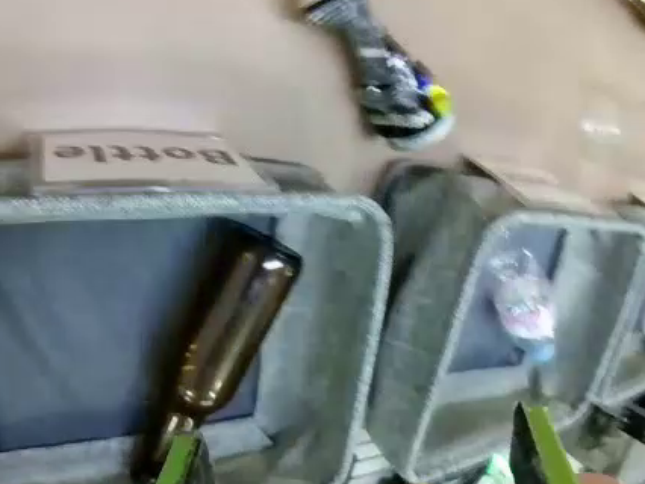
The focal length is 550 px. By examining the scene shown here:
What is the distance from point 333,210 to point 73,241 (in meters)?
0.155

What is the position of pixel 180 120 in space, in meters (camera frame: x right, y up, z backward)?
(-0.086, 0.077, -0.328)

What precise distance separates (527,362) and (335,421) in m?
0.309

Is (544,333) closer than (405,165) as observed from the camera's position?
No

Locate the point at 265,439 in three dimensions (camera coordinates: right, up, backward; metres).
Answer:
(-0.043, -0.157, -0.415)

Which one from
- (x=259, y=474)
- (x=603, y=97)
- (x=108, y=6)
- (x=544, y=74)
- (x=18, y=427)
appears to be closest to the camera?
(x=108, y=6)

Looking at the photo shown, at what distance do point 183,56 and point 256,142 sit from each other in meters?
0.075

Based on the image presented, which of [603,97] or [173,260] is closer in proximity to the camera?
[173,260]

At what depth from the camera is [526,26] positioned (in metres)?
0.461

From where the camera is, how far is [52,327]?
31.1 cm

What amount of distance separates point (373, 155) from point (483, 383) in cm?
28.9

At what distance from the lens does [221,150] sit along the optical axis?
314 millimetres

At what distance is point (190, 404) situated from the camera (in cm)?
32.8

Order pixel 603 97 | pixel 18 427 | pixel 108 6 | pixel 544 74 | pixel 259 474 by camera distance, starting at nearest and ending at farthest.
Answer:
pixel 108 6 < pixel 18 427 < pixel 259 474 < pixel 544 74 < pixel 603 97

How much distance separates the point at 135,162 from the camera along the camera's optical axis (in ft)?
0.874

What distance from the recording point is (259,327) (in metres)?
0.327

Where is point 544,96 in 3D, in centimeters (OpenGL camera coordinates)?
(21.8, 14.4, -49.7)

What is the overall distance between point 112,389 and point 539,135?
0.443 meters

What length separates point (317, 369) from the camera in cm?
40.7

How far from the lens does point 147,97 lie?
1.024 feet

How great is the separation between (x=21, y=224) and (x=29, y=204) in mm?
87

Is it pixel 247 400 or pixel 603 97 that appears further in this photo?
pixel 603 97

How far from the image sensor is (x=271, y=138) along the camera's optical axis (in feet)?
1.194
